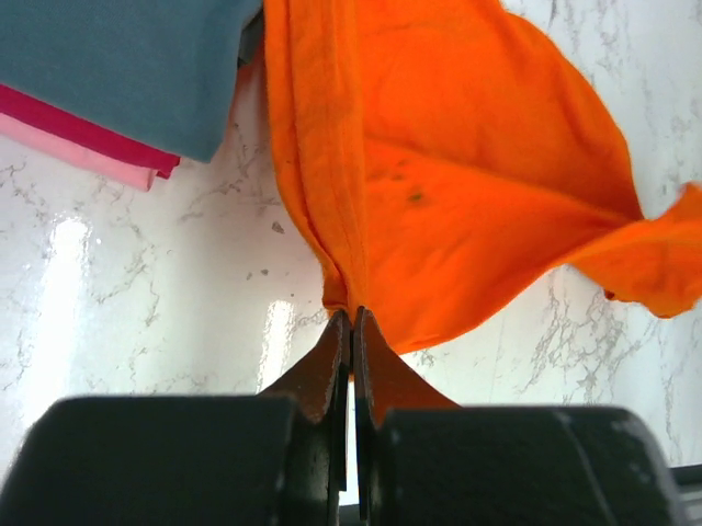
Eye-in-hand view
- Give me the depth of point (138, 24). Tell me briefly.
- Around 17.0 centimeters.
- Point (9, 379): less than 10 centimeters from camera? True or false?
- False
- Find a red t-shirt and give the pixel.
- (77, 126)
